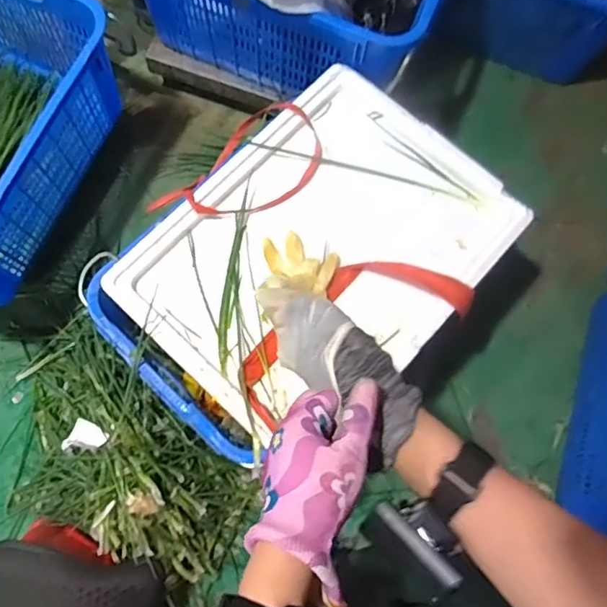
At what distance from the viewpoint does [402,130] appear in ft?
3.28

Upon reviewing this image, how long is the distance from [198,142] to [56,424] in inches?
28.68

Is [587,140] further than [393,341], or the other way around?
[587,140]

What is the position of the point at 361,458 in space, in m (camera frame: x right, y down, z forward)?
(0.036, 0.098, 0.360)

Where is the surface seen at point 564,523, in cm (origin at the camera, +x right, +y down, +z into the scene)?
(16.6, 14.1, 37.0)

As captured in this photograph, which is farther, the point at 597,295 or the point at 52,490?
the point at 597,295

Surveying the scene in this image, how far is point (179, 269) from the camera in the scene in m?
0.91

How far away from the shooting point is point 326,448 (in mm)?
360

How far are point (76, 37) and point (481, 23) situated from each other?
0.94m

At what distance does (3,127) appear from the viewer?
1065mm

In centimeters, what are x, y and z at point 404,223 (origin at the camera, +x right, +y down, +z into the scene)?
(17.4, -14.3, 96.9)

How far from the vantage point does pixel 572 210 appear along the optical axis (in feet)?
4.56

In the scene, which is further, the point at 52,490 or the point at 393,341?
the point at 52,490

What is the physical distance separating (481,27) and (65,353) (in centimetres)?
124.2

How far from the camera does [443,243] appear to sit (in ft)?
3.12

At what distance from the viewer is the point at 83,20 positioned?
0.97 metres

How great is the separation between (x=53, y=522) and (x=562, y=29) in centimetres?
158.9

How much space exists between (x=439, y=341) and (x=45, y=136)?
88.3cm

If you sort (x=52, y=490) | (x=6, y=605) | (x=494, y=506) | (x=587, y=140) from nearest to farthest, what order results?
(x=494, y=506) → (x=6, y=605) → (x=52, y=490) → (x=587, y=140)

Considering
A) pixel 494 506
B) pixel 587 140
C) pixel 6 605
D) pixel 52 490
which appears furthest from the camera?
pixel 587 140

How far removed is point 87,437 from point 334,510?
2.585 ft

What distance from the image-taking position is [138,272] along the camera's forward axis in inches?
35.05

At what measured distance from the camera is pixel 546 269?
132.0 cm
